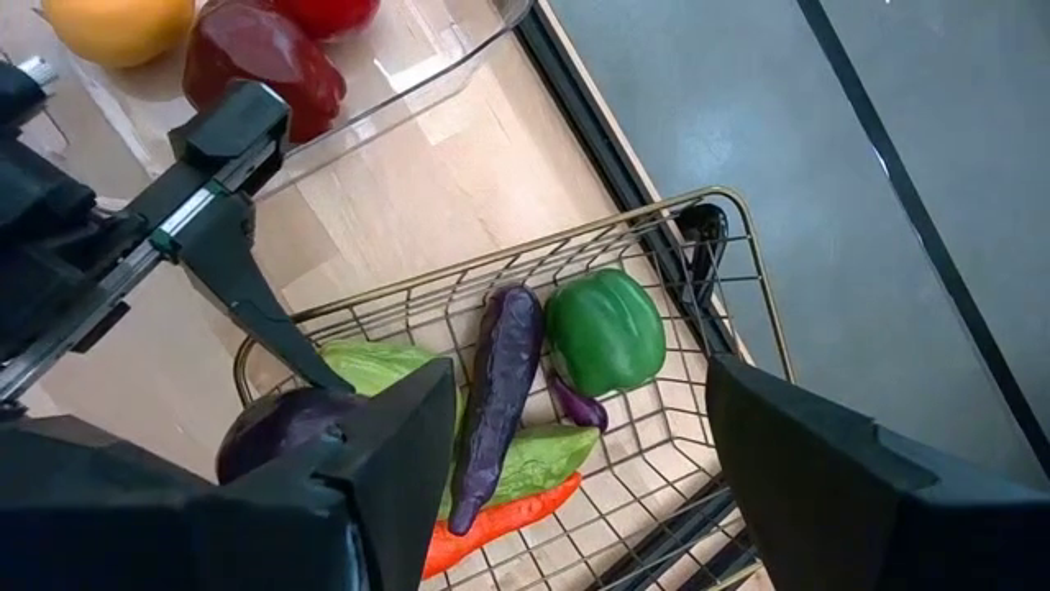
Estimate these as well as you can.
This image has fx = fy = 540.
Input: How wide do my fingers need to spread to hold the green pepper at pixel x=607, y=334?
Output: 3 in.
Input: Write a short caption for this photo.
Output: Gripper above a basket of vegetables
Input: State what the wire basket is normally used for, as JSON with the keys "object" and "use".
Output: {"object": "wire basket", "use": "holding or carrying items"}
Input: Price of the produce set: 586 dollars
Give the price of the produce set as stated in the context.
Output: 586 dollars
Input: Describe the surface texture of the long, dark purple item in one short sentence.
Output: It has a shiny, bumpy and wrinkled surface.
